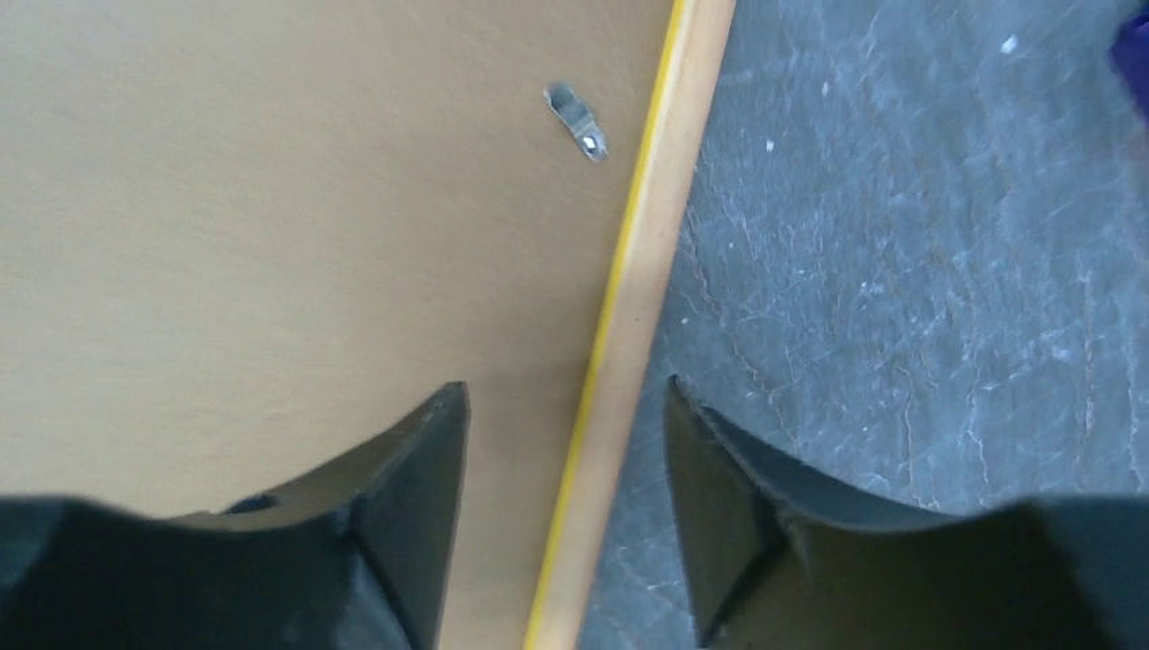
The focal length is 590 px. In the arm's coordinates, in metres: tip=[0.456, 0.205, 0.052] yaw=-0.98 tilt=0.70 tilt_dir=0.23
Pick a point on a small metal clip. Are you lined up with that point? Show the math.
Small metal clip: pixel (564, 102)
Spot straight below the gripper: (535, 355)
Error right in the picture ≈ 0.010 m
Error up in the picture ≈ 0.074 m
Picture right, in the arm's axes = (cos(yaw), sin(yaw)) = (cos(-0.98), sin(-0.98)) = (0.557, -0.830)
Picture up, in the arm's axes = (-sin(yaw), cos(yaw)) = (0.830, 0.557)
Move = error right × picture right + error up × picture up = 0.010 × (0.557, -0.830) + 0.074 × (0.830, 0.557) = (0.067, 0.033) m
New position = tip + move = (0.456, 0.205) + (0.067, 0.033) = (0.523, 0.238) m
Distance to move = √(0.067² + 0.033²) = 0.075 m
Lined up (within 0.02 m)? 0.075 ≥ 0.02, so no
